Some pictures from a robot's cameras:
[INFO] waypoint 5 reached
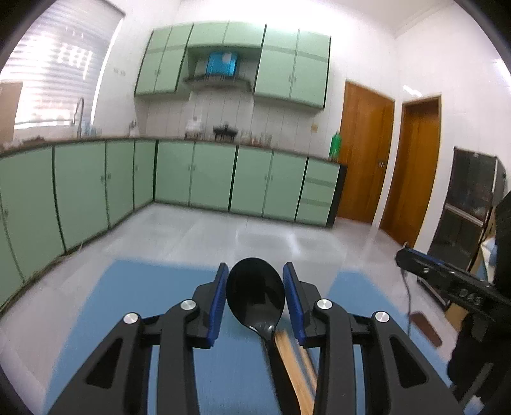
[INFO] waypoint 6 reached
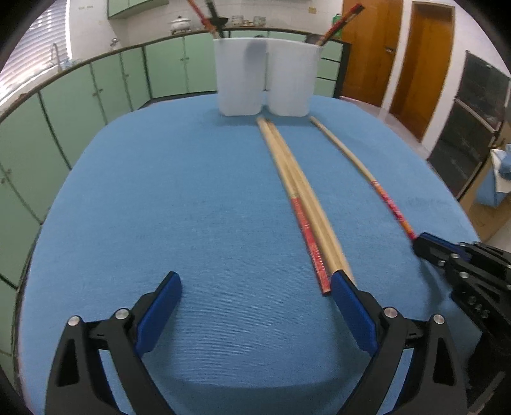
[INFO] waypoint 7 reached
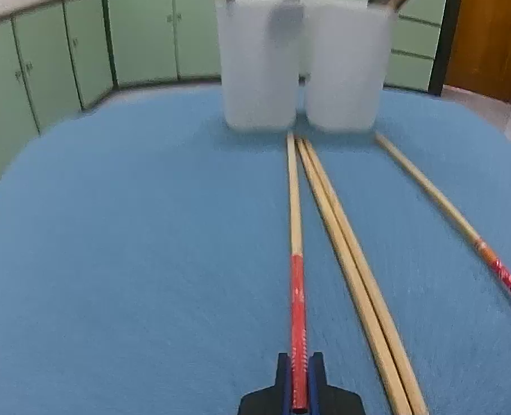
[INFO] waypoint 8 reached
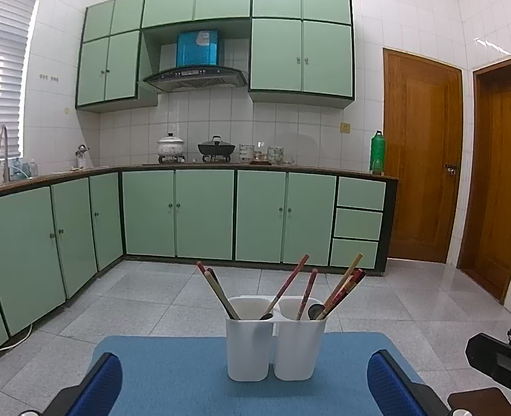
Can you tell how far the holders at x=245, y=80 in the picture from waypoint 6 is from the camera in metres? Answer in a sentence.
The depth is 0.22 metres.
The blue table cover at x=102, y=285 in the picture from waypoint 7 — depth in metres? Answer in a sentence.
The camera is 0.17 metres from the blue table cover at x=102, y=285 in the picture from waypoint 7.
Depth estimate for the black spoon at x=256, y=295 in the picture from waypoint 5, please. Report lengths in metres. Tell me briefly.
Approximately 0.11 metres.
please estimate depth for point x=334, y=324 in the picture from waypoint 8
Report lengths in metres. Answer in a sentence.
It's roughly 1.54 metres from the lens.
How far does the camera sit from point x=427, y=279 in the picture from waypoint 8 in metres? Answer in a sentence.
I'd estimate 2.22 metres.
